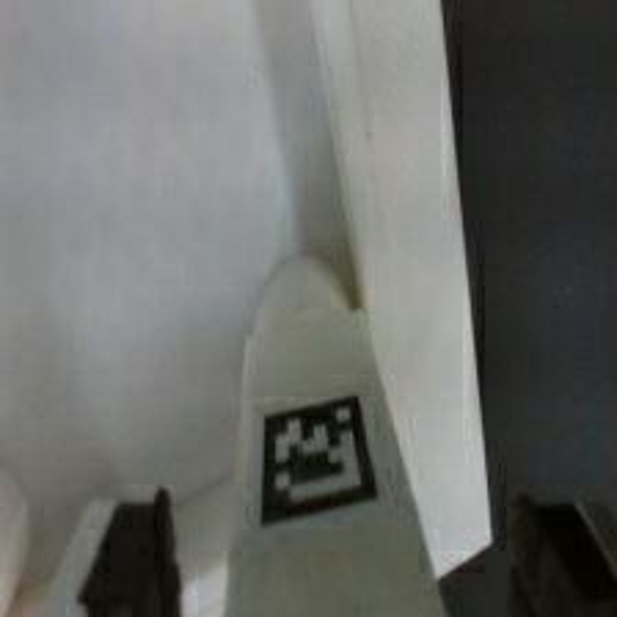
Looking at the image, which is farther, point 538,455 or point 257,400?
point 538,455

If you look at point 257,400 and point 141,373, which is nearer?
point 257,400

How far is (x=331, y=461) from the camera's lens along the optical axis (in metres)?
0.082

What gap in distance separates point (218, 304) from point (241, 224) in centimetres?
1.7

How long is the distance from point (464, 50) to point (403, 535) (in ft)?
0.308

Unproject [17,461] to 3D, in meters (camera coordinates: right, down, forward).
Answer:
(-0.097, 0.029, 0.143)

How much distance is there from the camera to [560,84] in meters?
0.137

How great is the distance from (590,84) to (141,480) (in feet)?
0.536

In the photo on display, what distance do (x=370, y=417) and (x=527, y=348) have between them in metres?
0.092

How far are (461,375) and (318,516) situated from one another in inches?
2.45

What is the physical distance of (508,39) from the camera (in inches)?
5.22

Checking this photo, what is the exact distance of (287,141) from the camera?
130 millimetres

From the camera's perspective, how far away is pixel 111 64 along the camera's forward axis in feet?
0.400

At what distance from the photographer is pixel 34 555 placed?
0.149m

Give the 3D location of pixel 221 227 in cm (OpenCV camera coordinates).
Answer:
(-2.8, -1.3, 13.4)

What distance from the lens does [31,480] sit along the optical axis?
14.4 cm

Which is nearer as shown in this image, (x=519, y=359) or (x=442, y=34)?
(x=442, y=34)

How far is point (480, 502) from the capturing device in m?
0.131

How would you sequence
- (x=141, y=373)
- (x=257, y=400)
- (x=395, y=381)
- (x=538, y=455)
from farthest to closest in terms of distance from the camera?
(x=538, y=455)
(x=141, y=373)
(x=395, y=381)
(x=257, y=400)

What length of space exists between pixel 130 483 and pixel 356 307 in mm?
83

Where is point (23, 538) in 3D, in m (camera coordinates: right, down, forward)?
(-0.097, 0.044, 0.145)

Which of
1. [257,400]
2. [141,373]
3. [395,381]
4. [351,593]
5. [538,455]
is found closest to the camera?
[351,593]

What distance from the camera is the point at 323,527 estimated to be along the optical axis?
7.3 centimetres
